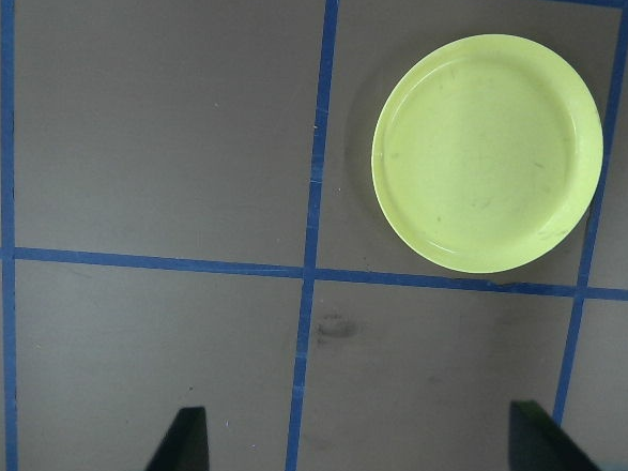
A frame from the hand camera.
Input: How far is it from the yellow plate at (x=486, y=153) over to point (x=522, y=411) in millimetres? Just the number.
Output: 295
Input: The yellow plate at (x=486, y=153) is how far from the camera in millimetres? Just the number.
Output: 396
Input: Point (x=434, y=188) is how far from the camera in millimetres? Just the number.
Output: 399
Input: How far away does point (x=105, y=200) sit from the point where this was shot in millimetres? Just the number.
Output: 395
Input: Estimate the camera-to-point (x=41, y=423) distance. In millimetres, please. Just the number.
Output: 428
